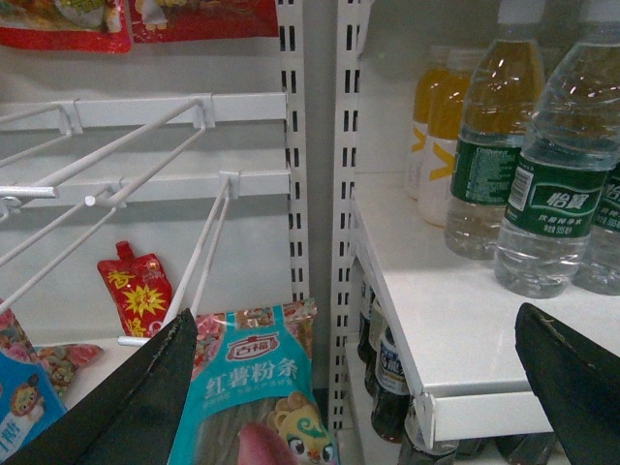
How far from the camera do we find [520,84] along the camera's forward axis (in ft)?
1.018

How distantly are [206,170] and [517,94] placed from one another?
1.196 ft

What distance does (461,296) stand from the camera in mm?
338

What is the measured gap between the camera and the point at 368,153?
1.748ft

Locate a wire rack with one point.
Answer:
(145, 165)

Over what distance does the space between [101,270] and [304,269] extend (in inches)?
11.86

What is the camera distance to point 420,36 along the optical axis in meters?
0.463

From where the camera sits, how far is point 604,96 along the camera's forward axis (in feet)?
0.840

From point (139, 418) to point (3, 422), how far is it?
0.396m

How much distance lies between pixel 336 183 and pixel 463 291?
265mm

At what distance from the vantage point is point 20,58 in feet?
1.383

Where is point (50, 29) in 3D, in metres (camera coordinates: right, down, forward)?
(-0.268, -0.211, 0.387)

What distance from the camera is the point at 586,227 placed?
0.296 metres

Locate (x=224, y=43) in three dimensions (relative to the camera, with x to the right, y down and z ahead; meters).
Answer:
(-0.108, -0.225, 0.442)

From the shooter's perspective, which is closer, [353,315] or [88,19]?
[88,19]

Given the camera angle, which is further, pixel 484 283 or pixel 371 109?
pixel 371 109

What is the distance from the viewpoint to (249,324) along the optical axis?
2.013 ft

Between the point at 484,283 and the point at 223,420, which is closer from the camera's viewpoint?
the point at 484,283
